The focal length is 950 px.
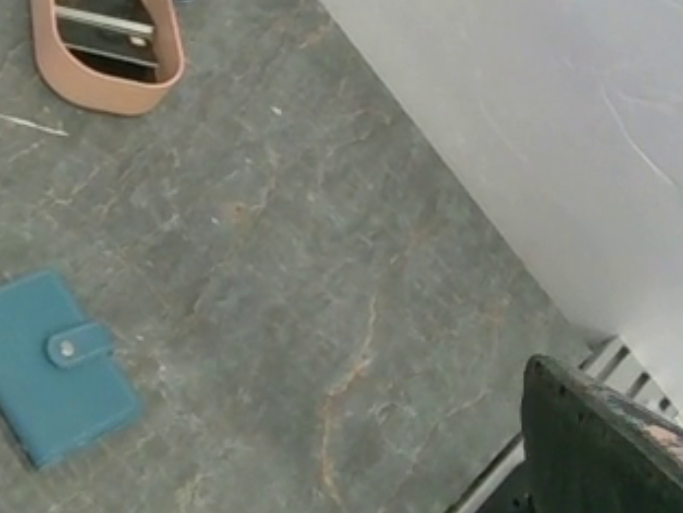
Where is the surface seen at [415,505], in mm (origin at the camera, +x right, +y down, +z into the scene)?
(50, 174, 667)

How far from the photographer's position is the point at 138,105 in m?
0.679

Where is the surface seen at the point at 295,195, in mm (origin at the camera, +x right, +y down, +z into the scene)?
(-38, -49, 752)

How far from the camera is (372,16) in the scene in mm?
920

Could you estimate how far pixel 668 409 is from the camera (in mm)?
899

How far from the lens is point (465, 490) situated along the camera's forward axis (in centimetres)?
70.2

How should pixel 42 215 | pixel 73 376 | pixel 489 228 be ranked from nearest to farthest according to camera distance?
pixel 73 376
pixel 42 215
pixel 489 228

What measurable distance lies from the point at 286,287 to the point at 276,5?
302 mm

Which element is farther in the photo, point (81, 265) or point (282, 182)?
point (282, 182)

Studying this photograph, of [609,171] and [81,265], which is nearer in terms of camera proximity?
[81,265]

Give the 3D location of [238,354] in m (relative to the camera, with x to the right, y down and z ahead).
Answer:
(-0.071, 0.067, 0.640)

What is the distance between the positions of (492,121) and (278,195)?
0.254 m

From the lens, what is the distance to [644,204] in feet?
2.765

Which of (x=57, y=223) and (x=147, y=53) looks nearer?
(x=57, y=223)

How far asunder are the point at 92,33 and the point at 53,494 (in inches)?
13.27

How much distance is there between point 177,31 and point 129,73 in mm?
53

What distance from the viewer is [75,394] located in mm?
535

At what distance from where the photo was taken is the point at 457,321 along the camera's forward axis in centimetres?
79.1

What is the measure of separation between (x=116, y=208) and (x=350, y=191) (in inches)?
8.77

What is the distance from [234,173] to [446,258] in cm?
20.7

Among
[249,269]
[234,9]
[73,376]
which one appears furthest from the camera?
[234,9]

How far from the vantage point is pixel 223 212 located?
2.288 ft

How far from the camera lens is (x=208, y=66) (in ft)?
2.515
